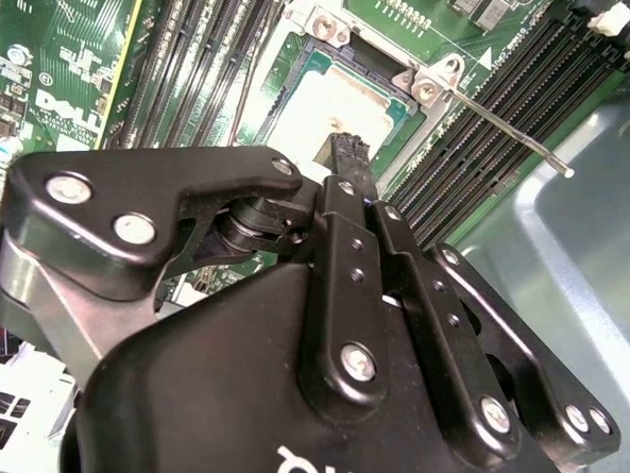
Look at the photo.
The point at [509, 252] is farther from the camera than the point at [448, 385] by 11.0cm.
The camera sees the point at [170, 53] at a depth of 16.0cm.
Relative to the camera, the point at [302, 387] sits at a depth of 6.8cm.
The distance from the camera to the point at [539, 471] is 7.7cm.
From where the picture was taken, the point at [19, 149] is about 18.7cm away.
